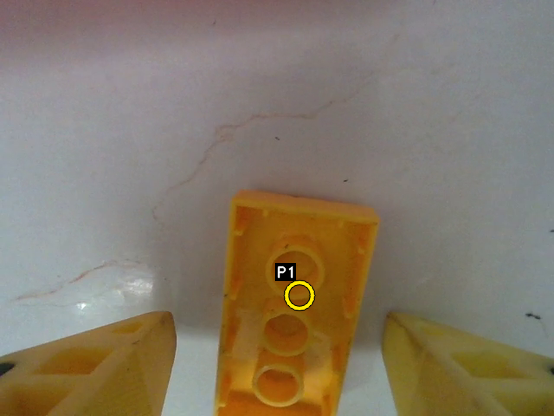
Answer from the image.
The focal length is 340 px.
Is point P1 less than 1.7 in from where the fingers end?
yes

